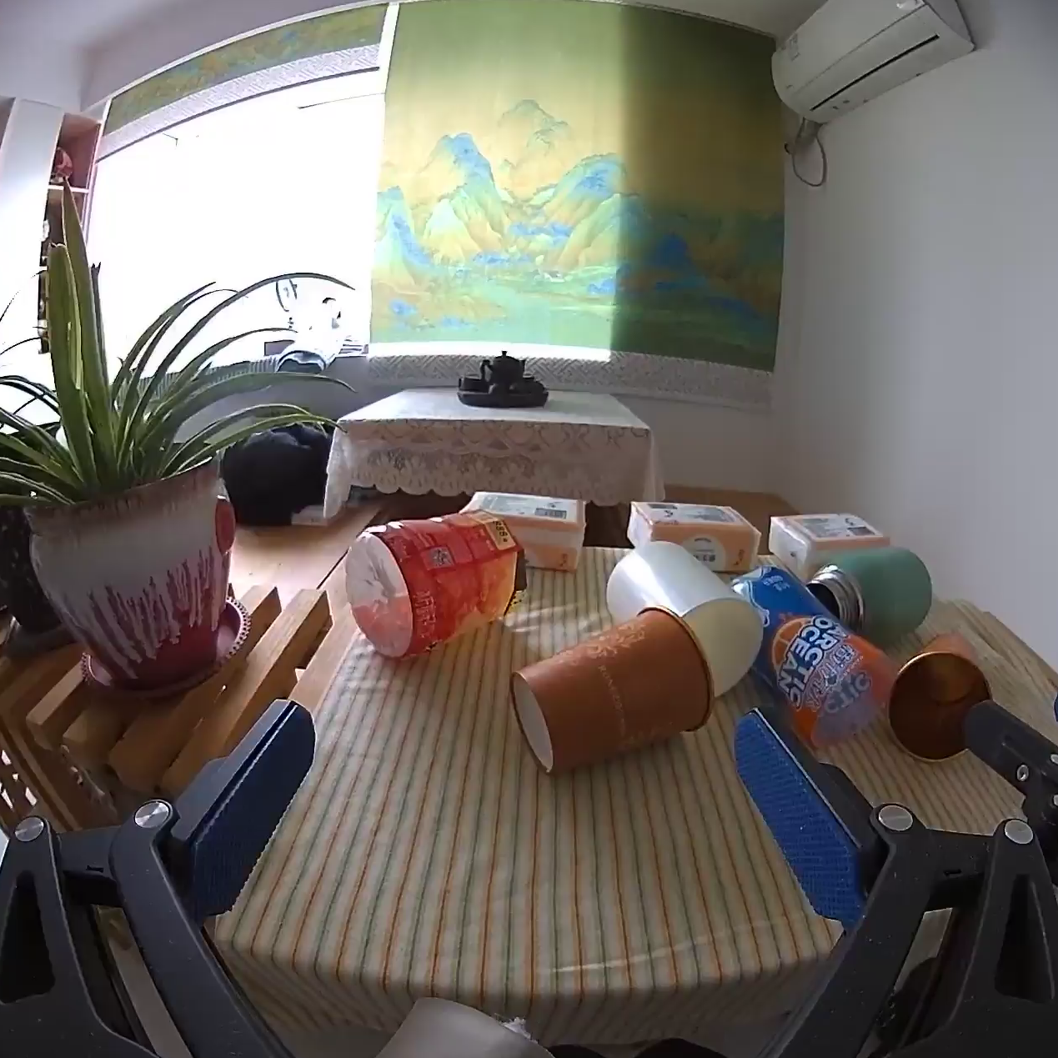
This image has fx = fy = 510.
**Question:** From the camera's view, which way should the white cup be slid if it is meant to get closer to the potted plant sideways: left or right?
**Answer:** left

**Question:** Counting pixel columns from the left edge, does the potted plant come after the middle column?
**Answer:** no

